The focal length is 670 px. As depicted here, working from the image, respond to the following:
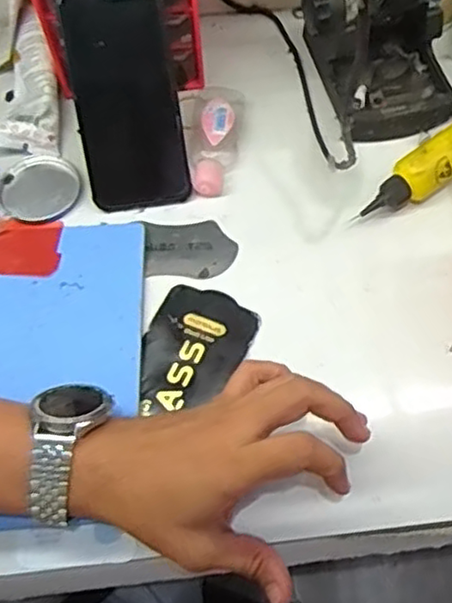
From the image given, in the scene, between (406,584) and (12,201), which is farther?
(406,584)

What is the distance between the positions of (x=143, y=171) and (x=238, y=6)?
206 mm

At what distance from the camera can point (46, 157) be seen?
0.560m

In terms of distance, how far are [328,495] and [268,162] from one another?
0.269 meters

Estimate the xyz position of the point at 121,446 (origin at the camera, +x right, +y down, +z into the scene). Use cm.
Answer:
(-5.9, 8.3, 39.4)

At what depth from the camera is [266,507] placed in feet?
1.409

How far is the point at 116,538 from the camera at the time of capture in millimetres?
427

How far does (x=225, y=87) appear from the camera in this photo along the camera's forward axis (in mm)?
576

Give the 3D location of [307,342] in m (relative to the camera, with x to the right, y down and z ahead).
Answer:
(0.058, 0.029, 0.479)

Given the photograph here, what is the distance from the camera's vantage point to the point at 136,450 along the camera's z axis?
39.0 cm

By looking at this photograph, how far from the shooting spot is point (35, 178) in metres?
0.562

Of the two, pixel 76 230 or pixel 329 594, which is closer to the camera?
pixel 76 230

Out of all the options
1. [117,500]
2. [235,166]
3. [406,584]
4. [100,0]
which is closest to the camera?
[117,500]

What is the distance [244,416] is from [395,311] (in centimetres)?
16.7

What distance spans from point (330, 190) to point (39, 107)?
0.247 meters

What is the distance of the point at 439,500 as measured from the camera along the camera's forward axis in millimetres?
425

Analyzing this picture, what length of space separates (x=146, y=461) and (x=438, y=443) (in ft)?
0.640

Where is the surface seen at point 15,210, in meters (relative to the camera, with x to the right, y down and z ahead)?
(-0.164, -0.071, 0.538)

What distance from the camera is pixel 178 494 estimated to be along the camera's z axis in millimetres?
370

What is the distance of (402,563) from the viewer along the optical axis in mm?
1104

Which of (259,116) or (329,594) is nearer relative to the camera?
(259,116)

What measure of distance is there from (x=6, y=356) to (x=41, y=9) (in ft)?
0.866

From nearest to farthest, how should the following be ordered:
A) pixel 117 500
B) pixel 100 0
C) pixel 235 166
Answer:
pixel 117 500, pixel 100 0, pixel 235 166
